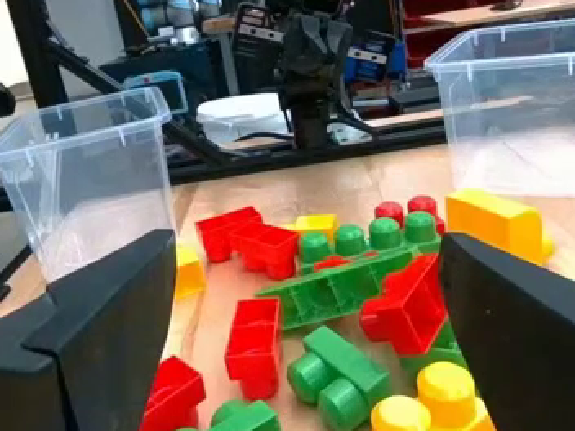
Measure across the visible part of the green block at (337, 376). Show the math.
Actual span: about 4.2 cm
Endpoints: (315, 404), (359, 350)
Apparent span = sqrt((359 - 315)^2 + (404 - 350)^2) = 70 px
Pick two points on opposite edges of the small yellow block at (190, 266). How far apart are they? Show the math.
Actual span: about 4.4 cm
Endpoints: (190, 245), (190, 294)
Apparent span = 294 - 245 = 49 px
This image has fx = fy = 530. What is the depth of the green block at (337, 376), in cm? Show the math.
Distance from the camera = focal length * actual span / apparent span = 530 * 4.2 / 70 = 31.8 cm
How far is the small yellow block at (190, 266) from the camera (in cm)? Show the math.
Distance from the camera = focal length * actual span / apparent span = 530 * 4.4 / 49 = 47.6 cm
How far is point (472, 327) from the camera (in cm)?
9.2
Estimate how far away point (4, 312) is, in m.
0.50
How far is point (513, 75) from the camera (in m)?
0.50
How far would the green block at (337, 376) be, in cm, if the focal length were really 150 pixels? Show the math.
Distance from the camera = focal length * actual span / apparent span = 150 * 4.2 / 70 = 9.0 cm
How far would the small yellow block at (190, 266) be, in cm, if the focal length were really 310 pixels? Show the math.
Distance from the camera = focal length * actual span / apparent span = 310 * 4.4 / 49 = 27.8 cm
